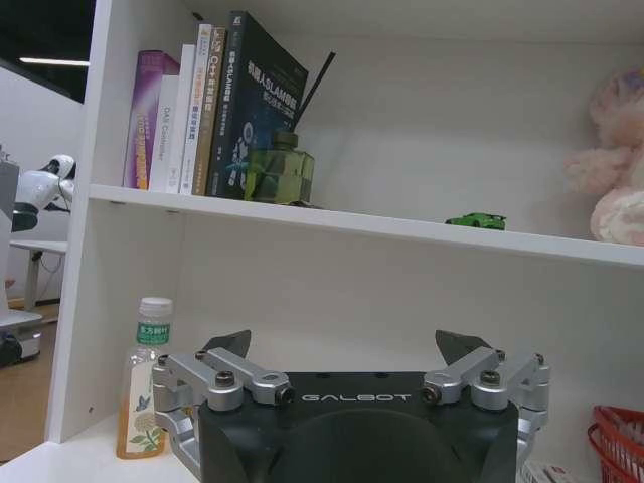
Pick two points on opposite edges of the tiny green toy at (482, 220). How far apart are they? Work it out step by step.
Real span: about 5.6 cm
Endpoints: (457, 217), (504, 223)
Span in the image = sqrt((504 - 457)^2 + (223 - 217)^2) = 47 px
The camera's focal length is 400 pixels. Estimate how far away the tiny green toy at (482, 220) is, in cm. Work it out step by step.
Depth = focal length * real span / span in the image = 400 * 5.6 / 47 = 47.7 cm
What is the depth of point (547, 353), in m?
0.623
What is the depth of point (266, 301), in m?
0.713
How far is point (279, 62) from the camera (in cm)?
61.5
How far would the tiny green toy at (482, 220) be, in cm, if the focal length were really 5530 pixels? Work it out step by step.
Depth = focal length * real span / span in the image = 5530 * 5.6 / 47 = 658.9 cm
